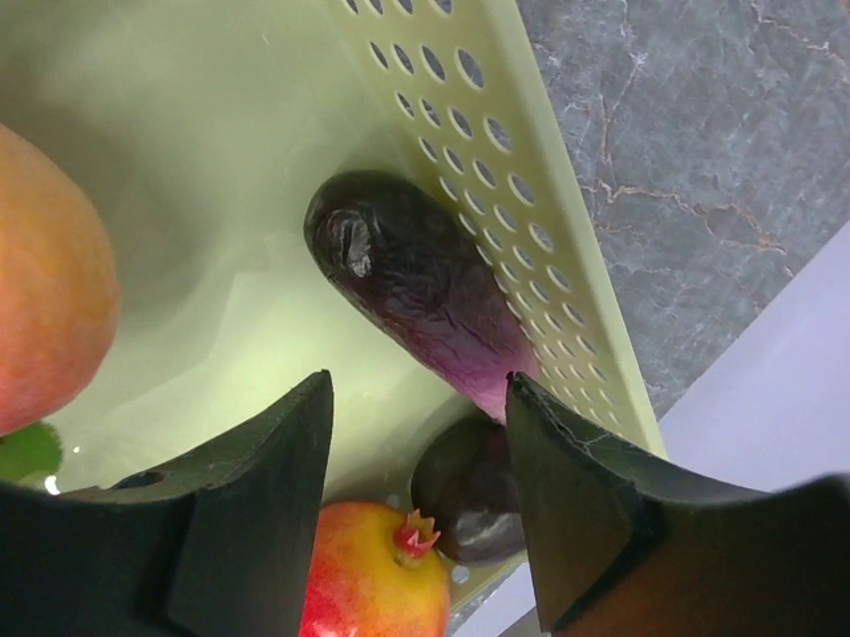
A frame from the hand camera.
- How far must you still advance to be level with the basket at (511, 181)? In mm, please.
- 25 millimeters
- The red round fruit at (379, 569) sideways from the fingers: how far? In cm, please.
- left: 1.6 centimeters
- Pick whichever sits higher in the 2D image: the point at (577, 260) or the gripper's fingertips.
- the point at (577, 260)
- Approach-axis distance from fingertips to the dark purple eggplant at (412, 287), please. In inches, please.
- 0.9 inches
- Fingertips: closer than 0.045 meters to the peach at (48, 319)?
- no
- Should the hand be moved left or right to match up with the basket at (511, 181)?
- right
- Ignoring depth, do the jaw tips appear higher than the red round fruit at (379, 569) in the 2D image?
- yes
